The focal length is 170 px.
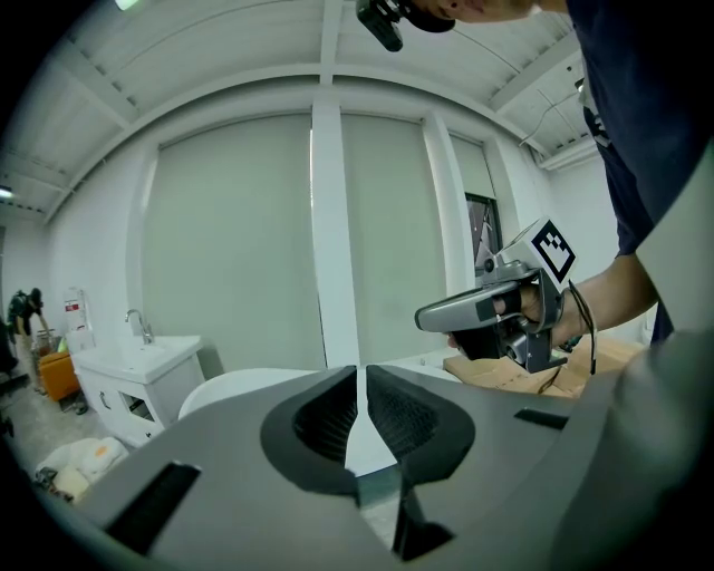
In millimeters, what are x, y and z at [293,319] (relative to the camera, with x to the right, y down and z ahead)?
(-418, 226, 1037)

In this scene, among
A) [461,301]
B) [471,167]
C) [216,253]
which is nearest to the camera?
[461,301]

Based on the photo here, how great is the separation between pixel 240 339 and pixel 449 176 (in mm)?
1915

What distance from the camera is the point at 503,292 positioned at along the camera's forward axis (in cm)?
14.7

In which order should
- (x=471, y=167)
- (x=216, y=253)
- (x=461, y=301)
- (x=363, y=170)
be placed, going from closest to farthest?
(x=461, y=301) → (x=216, y=253) → (x=363, y=170) → (x=471, y=167)

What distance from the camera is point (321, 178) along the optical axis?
36.75 inches

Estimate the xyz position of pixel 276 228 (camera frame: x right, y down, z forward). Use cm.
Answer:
(-53.6, -36.9, 100.1)

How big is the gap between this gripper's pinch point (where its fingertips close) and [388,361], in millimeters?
1206

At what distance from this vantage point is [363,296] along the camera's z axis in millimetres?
1126

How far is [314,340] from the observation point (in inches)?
41.88

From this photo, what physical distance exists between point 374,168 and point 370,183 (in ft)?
0.447

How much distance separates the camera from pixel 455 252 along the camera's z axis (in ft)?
3.767

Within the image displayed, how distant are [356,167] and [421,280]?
0.966 metres

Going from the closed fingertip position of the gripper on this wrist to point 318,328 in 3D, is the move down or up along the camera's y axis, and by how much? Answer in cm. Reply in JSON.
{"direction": "down", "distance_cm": 23.4}

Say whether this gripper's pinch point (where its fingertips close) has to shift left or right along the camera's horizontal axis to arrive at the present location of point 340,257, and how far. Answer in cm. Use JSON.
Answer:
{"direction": "left", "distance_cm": 11.1}

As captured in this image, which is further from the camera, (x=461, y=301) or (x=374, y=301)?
(x=374, y=301)

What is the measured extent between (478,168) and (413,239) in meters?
1.233

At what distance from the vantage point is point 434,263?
1.234 meters

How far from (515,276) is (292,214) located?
115.6 cm

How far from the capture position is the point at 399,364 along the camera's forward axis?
3.676 ft

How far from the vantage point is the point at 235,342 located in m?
0.954

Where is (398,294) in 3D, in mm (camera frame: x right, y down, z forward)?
(286, 73, 1180)

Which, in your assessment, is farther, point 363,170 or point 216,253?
point 363,170

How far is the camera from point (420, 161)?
1.193 metres

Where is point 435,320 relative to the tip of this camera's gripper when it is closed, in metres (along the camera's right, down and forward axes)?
(0.072, -0.016, 0.054)

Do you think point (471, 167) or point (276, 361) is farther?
point (471, 167)

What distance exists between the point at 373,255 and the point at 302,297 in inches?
21.28
